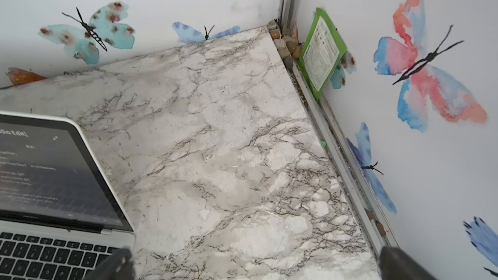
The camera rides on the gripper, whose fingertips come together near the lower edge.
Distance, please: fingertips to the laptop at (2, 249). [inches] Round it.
17
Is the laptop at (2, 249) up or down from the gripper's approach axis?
down
